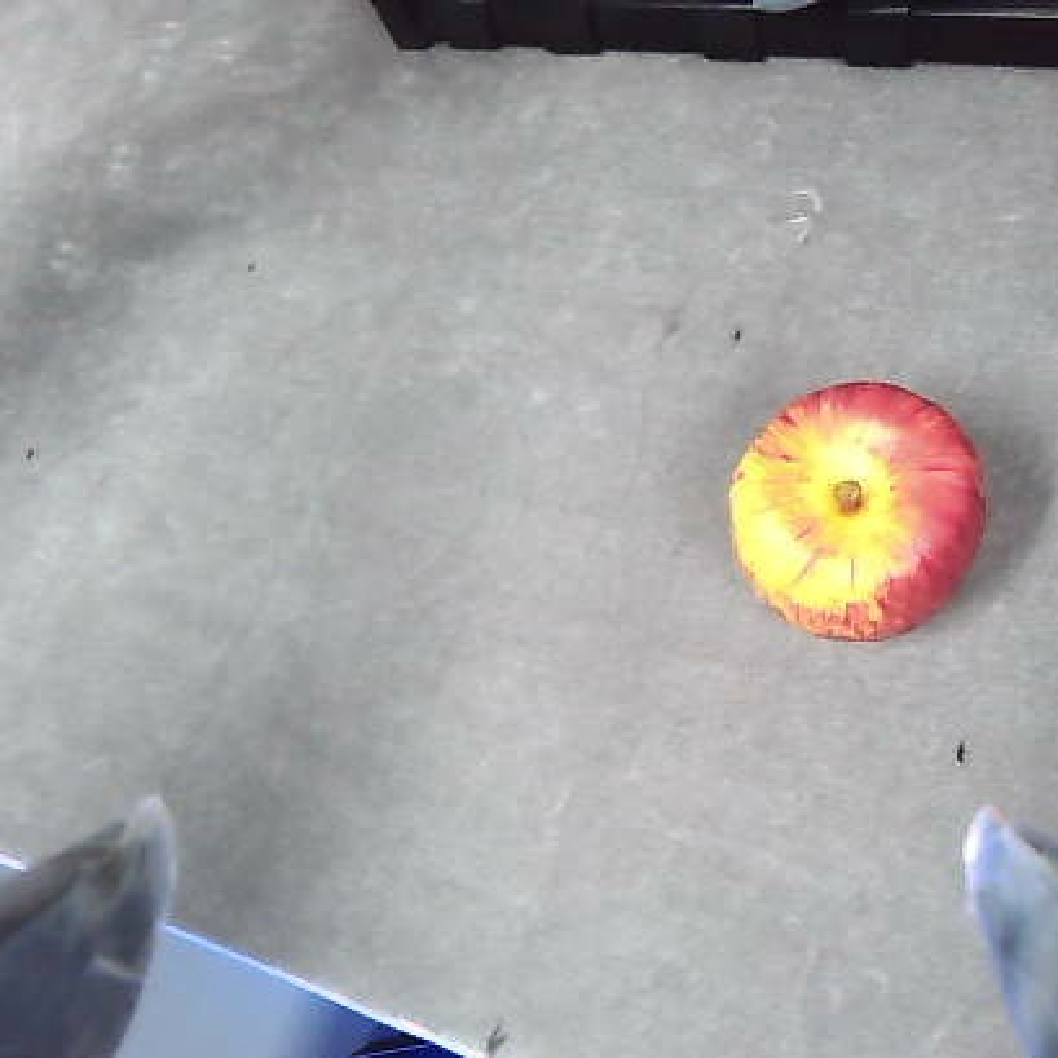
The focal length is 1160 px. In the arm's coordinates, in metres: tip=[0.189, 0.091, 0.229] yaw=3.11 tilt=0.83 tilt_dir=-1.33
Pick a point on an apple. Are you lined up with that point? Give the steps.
Apple: pixel (862, 508)
Spot straight below the gripper: (787, 1021)
Offset right in the picture: about 0.035 m
Offset up in the picture: about 0.124 m
Picture right, in the arm's axes = (cos(yaw), sin(yaw)) = (cos(3.11), sin(3.11)) = (-1.000, 0.032)
Picture up, in the arm's axes = (-sin(yaw), cos(yaw)) = (-0.032, -1.000)
Move = offset right * picture right + offset up * picture up = 0.035 * (-1.000, 0.032) + 0.124 * (-0.032, -1.000) = (-0.039, -0.123) m
New position = tip + move = (0.189, 0.091) + (-0.039, -0.123) = (0.150, -0.032) m
Distance to move = sqrt((-0.039)^2 + (-0.123)^2) = 0.129 m
Lined up (within 0.02 m)? 0.129 >= 0.02, so no
